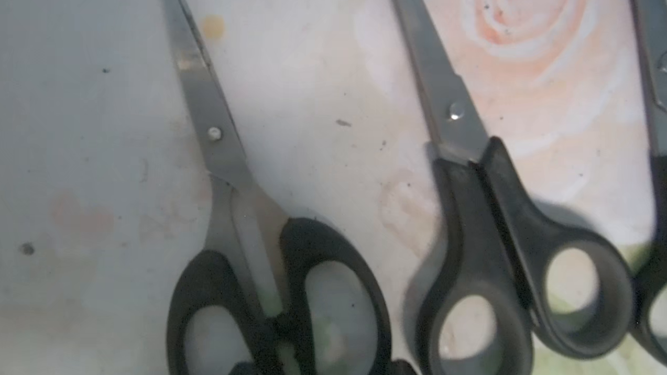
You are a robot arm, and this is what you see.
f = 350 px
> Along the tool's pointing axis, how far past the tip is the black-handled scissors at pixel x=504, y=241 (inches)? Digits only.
0.6
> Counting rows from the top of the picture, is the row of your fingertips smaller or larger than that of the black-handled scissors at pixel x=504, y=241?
larger
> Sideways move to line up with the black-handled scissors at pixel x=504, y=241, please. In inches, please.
2.0 right
